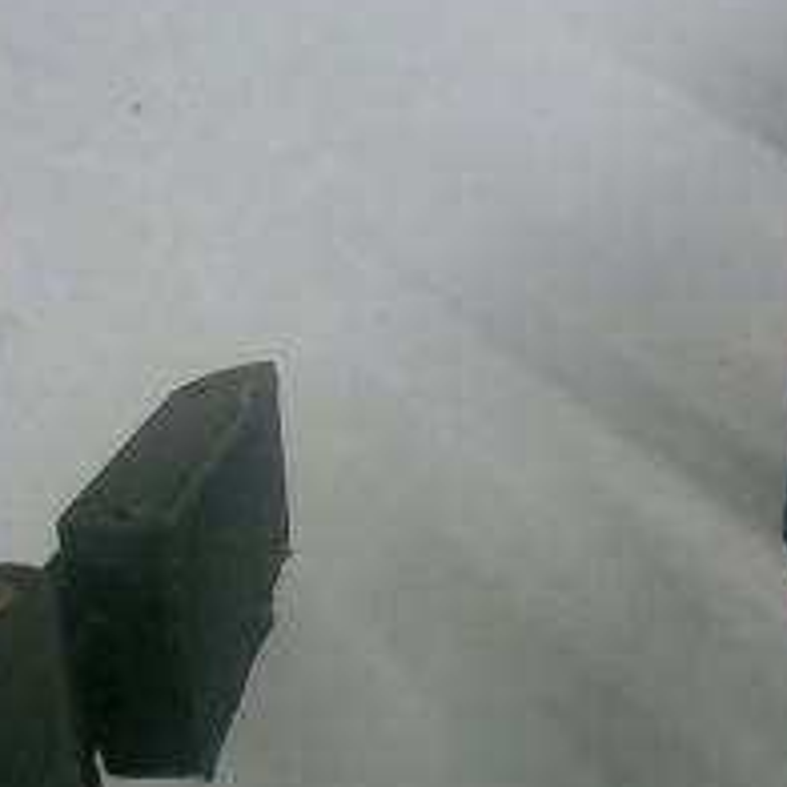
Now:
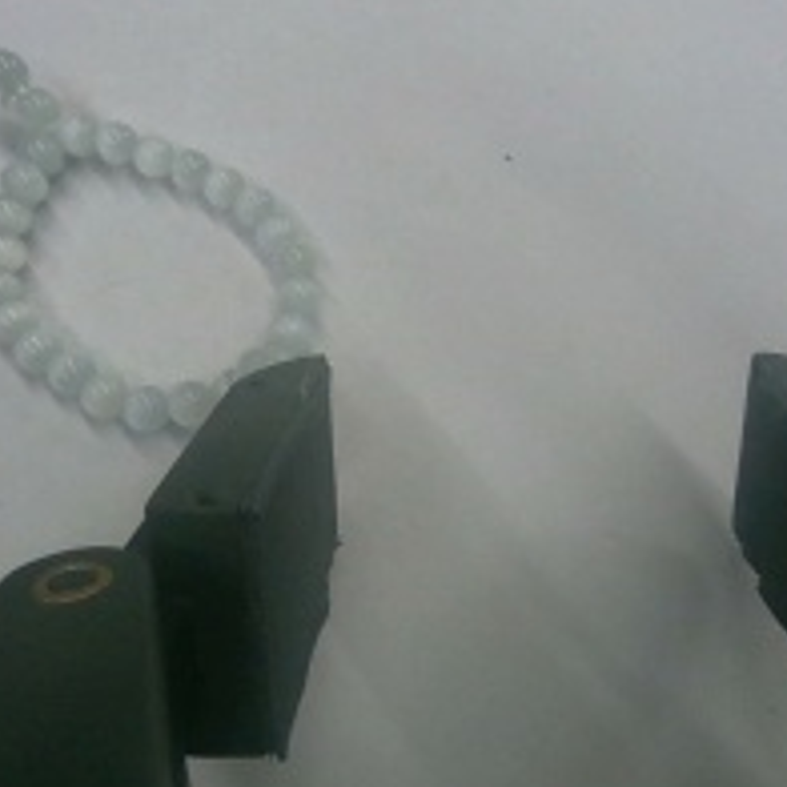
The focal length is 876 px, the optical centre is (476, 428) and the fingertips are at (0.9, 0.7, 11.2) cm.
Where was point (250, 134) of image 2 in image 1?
out of view
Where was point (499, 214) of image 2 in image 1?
[128, 149]
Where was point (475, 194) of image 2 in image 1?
[108, 137]
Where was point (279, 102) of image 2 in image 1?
out of view
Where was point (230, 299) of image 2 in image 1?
out of view
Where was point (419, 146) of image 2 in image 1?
[61, 106]
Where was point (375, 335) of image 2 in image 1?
[18, 253]
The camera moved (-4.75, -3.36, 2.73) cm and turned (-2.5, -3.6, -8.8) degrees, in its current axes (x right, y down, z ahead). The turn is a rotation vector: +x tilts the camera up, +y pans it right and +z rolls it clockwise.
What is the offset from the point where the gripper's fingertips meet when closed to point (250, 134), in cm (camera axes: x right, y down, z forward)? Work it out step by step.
Match in image 1: out of view, so can't triangulate
Estimated depth ≈ 13.4 cm
Right of the camera = (x − centre x) × depth / focal length = (250 − 476) × 13.4 / 876 = -3.5 cm
Down from the camera = (y − centre y) × depth / focal length = (134 − 428) × 13.4 / 876 = -4.5 cm
From the fingertips = (right, down, depth) − fingertips = (-3.5, -4.5, 13.4) − (0.9, 0.7, 11.2) = (-4.4, -5.2, 2.2) cm
Would closing now pinch that exact spot? no
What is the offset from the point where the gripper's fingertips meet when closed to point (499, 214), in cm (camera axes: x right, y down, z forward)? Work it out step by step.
Match in image 1: (128, 149)
Lens distortion: small
Corrected for the turn = (128, 149) rotated by (2.5, 3.6, 8.8) degrees = (234, 67)
Disparity in x = 234 − 499 = -265 px
Pixels from centre = 234 − 476 = -242 px
Depth = (focal length × move right − pixels from centre × move ahead) / disparity = (876 × (-4.75) − (-242) × 2.73) / (-265) = (-4161 − (-660.66)) / (-265) = -3500.34 / (-265) = 13.2 cm
Right of the camera = (x − centre x) × depth / focal length = (499 − 476) × 13.2 / 876 = 0.3 cm
Down from the camera = (y − centre y) × depth / focal length = (214 − 428) × 13.2 / 876 = -3.2 cm
From the fingertips = (right, down, depth) − fingertips = (0.3, -3.2, 13.2) − (0.9, 0.7, 11.2) = (-0.6, -3.9, 2.0) cm
Would closing now pinch that exact spot? no
